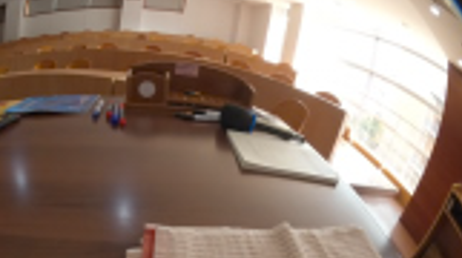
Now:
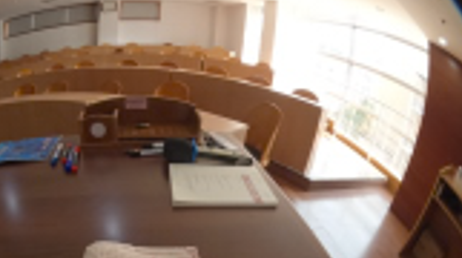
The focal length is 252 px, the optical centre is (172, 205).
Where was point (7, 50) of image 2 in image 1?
[26, 28]
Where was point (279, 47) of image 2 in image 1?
[302, 50]
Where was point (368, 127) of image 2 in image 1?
[383, 138]
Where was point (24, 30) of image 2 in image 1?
[44, 10]
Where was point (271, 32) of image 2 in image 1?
[294, 35]
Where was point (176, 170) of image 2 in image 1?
[237, 136]
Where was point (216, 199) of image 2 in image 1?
[284, 167]
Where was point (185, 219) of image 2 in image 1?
[257, 182]
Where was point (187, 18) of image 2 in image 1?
[212, 13]
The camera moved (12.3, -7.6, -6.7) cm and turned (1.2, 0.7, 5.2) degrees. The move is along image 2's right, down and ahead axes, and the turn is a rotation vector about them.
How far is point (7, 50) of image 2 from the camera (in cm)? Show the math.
In image 1: (26, 28)
Lens distortion: too large to triangulate
Estimated depth ≈ 502.7 cm
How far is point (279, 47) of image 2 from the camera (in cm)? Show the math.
In image 1: (302, 50)
Lens distortion: too large to triangulate
Estimated depth ≈ 415.2 cm
